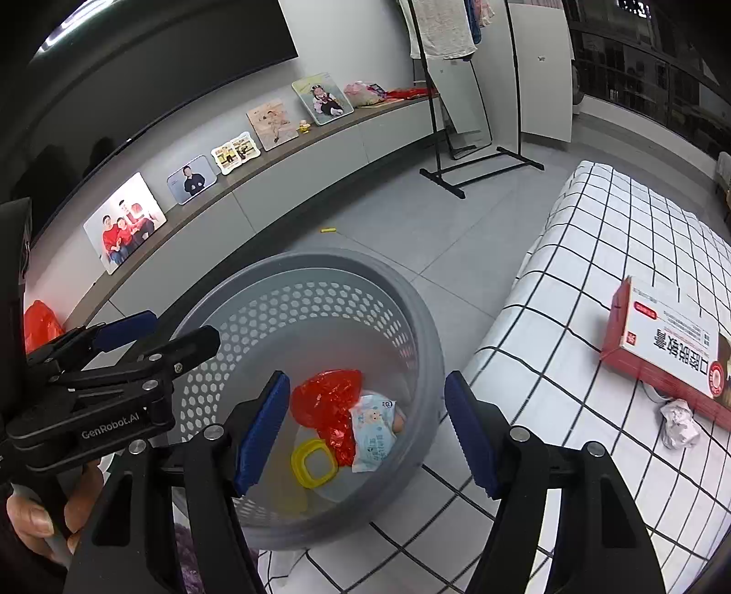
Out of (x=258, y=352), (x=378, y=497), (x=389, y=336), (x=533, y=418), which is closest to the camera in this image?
(x=378, y=497)

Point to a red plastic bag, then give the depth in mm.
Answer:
[327,398], 368 mm

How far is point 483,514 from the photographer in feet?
0.393

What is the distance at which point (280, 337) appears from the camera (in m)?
0.343

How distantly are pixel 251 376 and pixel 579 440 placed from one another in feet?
1.153

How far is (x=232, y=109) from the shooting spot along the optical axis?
777 mm

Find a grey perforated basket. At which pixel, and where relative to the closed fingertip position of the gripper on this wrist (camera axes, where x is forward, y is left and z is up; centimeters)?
(425, 329), offset (5.4, -3.7, 2.5)

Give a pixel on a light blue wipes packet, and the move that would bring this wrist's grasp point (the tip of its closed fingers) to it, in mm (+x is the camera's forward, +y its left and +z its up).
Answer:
[375, 432], offset (217, -9, -122)

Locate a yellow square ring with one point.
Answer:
[313,464]

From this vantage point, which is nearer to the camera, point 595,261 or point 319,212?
point 595,261

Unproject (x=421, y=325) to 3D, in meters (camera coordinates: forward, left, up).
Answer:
(0.185, -0.036, -0.009)

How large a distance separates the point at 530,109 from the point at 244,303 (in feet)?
6.069

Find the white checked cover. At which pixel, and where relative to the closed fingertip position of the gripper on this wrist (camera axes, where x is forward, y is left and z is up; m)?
(594, 256), offset (0.079, -0.225, 0.092)

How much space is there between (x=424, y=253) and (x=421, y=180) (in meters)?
0.538

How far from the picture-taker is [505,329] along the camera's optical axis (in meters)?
0.193

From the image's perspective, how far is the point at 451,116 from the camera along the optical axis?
122.1 centimetres

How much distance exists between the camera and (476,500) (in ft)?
0.413

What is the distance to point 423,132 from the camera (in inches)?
43.60

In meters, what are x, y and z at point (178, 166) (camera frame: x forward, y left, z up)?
(0.762, 0.697, 0.538)

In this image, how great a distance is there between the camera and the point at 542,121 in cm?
115.4

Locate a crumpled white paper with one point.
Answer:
(679,423)

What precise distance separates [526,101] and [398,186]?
3.417ft
